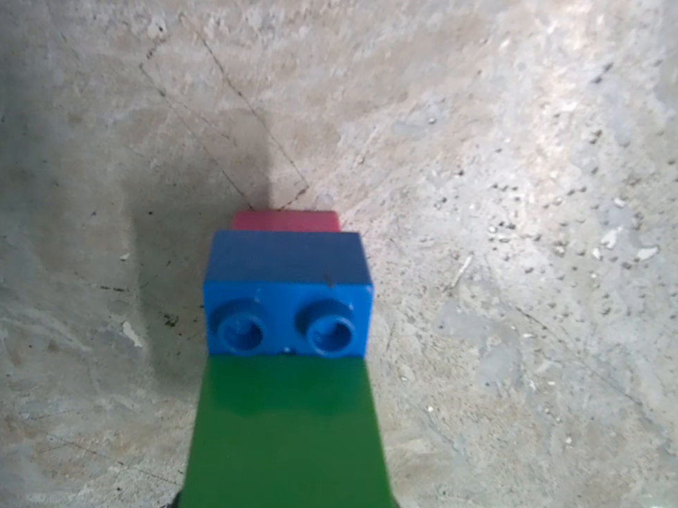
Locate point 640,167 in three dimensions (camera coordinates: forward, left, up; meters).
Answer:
(0.141, -0.082, 0.023)

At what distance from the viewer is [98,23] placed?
10.9 cm

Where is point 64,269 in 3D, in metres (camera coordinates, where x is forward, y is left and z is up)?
(0.148, 0.092, -0.005)

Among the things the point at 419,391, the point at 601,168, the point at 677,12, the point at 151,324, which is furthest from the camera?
the point at 419,391

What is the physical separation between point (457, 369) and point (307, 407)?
0.359 ft

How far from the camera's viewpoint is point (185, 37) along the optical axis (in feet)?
0.371

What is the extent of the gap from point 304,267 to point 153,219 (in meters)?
0.070

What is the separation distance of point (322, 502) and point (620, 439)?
18.1cm

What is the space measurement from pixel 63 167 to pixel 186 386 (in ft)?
0.299

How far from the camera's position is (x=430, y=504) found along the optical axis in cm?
22.8

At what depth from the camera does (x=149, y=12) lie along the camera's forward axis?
109mm

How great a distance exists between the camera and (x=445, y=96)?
0.126 metres

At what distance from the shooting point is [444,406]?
191 millimetres

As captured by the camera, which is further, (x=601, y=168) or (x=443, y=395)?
(x=443, y=395)

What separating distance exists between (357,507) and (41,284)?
0.135m

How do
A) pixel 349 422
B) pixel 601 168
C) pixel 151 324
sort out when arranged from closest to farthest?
pixel 349 422 → pixel 601 168 → pixel 151 324

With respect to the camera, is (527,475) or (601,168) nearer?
(601,168)

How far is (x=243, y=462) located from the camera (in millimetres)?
72

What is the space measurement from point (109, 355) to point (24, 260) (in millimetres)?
45

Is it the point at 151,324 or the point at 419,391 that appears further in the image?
the point at 419,391

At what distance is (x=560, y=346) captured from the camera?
17.7cm

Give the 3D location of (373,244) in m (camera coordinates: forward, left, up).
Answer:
(0.149, -0.010, 0.003)

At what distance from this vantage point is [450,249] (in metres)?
0.152
